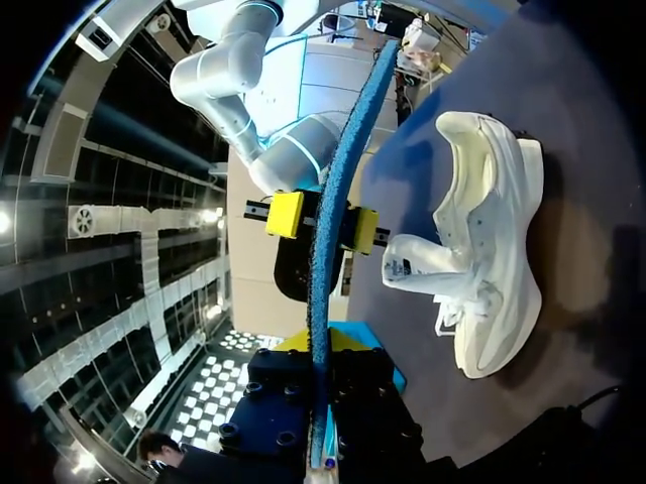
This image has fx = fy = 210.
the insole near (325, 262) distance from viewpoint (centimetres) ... 7.4
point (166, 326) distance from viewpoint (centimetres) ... 456.0
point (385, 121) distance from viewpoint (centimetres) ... 207.0
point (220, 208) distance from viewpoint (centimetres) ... 686.3
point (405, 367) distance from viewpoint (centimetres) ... 39.1
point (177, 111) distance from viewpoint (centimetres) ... 380.6
